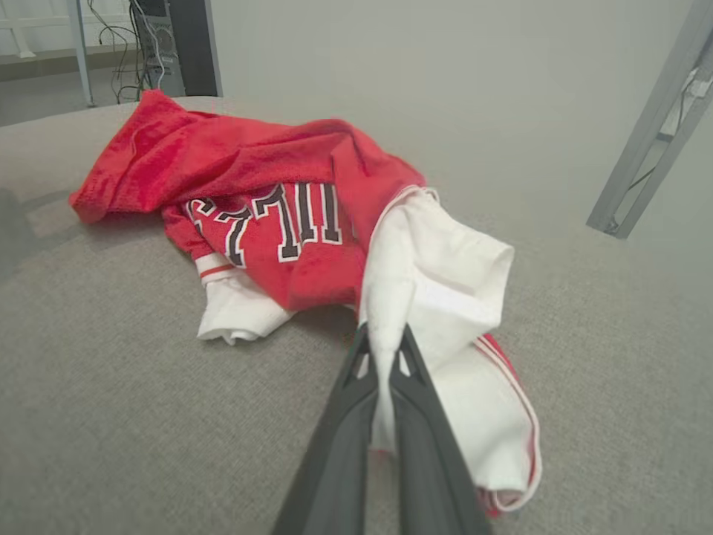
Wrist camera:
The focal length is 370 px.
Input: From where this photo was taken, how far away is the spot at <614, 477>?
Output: It's roughly 15.2 cm from the lens.
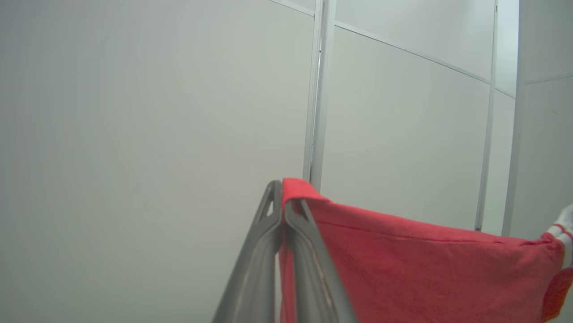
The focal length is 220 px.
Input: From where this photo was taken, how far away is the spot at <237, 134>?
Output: It's roughly 63.1 cm from the lens.
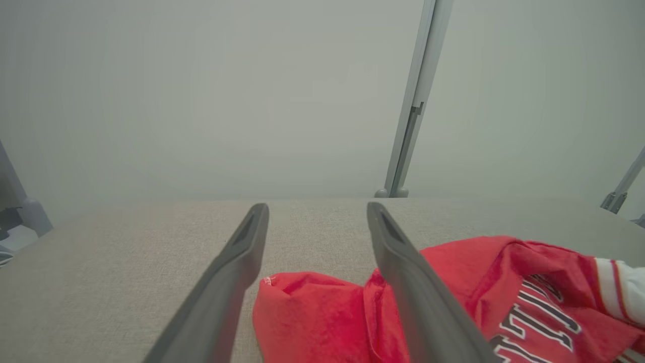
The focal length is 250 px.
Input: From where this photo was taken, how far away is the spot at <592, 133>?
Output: It's roughly 78.5 cm from the lens.
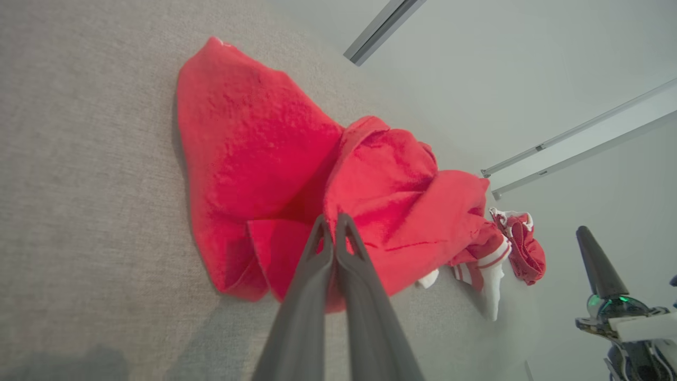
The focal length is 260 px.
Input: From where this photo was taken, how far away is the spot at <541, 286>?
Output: It's roughly 104.2 cm from the lens.
